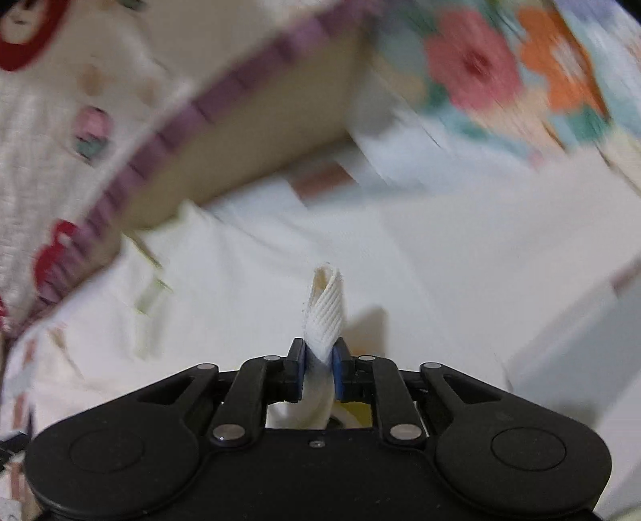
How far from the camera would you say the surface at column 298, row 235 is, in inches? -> Approximately 12.4 in.
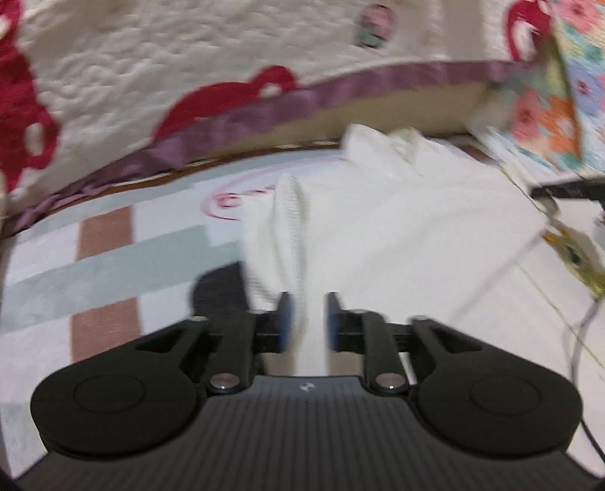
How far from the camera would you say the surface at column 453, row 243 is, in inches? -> Approximately 10.0 in.
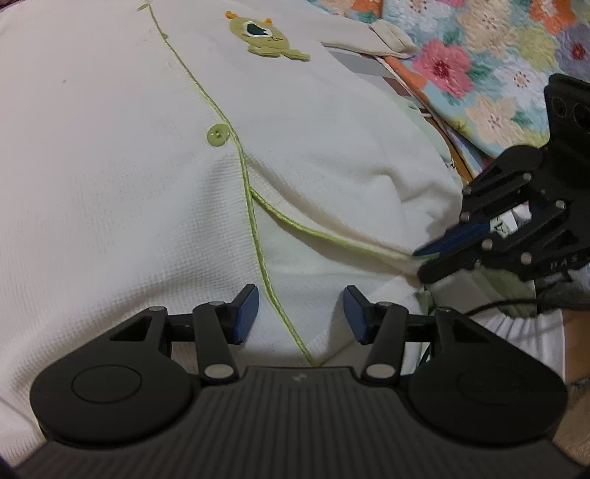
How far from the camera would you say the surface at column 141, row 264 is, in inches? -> Approximately 4.4 in.
